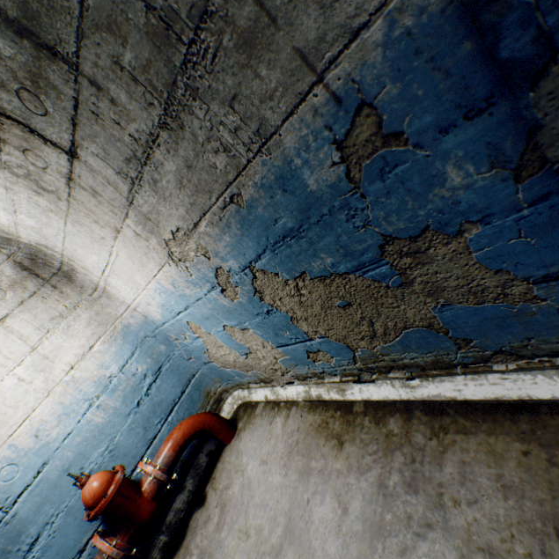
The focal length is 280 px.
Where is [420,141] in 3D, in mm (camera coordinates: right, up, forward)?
(401, 394, 802)

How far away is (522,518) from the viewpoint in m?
1.07

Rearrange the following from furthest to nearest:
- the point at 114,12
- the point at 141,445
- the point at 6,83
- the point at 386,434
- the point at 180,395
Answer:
the point at 180,395
the point at 141,445
the point at 386,434
the point at 6,83
the point at 114,12

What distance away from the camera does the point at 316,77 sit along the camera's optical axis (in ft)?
2.59

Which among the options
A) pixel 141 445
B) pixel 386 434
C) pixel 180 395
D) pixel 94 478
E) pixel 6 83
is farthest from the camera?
pixel 180 395

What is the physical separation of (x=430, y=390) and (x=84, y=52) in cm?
218

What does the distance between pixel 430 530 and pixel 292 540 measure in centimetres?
86

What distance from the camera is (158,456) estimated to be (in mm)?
2492

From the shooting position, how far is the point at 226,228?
1.38m

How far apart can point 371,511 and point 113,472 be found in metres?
2.02

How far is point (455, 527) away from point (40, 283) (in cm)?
335

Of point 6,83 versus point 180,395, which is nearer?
point 6,83

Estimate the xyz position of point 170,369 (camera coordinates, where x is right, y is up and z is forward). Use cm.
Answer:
(-116, -95, 299)

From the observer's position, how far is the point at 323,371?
6.82 feet

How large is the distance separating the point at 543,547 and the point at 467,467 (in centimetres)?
32

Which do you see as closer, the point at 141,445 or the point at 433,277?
the point at 433,277

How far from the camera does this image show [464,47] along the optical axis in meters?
0.64

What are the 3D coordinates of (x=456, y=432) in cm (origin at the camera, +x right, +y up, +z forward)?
(89, -77, 143)

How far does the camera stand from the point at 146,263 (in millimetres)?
1949

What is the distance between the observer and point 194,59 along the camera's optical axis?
2.88 ft

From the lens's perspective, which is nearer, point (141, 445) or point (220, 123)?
point (220, 123)

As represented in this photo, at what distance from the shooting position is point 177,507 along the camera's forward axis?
8.54 feet

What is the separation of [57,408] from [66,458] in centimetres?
40
